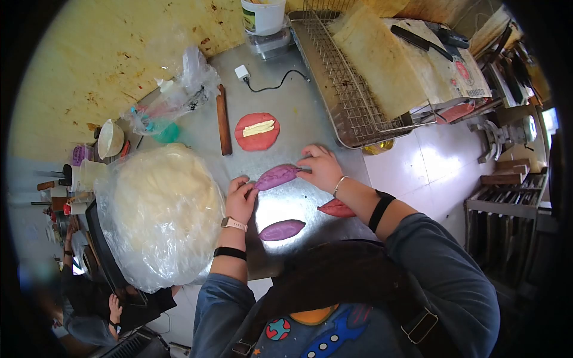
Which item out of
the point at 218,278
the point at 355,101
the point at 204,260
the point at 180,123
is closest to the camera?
the point at 218,278

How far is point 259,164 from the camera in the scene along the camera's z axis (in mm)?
512

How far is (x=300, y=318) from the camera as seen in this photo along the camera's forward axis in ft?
0.623

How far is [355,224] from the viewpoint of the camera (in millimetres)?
470

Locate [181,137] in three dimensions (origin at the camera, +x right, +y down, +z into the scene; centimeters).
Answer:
(-35.4, -13.3, 54.9)

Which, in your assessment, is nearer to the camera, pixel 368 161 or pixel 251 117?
pixel 251 117

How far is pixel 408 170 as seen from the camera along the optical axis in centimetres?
122.8

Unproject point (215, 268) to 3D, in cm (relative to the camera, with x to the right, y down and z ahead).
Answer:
(-15.1, 20.3, 34.6)

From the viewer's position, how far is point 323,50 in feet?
1.563

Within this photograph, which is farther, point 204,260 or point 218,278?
point 204,260

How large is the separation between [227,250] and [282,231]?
0.154 meters

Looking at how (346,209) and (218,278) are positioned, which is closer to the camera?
(218,278)

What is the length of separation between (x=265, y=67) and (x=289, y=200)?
43.5 cm

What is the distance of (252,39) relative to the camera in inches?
17.06

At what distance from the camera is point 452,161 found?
1240 mm

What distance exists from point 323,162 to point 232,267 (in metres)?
0.307

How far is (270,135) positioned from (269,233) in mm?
267

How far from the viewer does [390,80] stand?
0.422 metres

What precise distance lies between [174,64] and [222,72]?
0.185 m

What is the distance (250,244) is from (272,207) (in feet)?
0.809

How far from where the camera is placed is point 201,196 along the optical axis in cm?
47.9

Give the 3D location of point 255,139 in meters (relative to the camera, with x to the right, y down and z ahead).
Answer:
(-0.081, -0.101, 0.500)

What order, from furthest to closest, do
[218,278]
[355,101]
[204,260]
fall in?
[355,101]
[204,260]
[218,278]
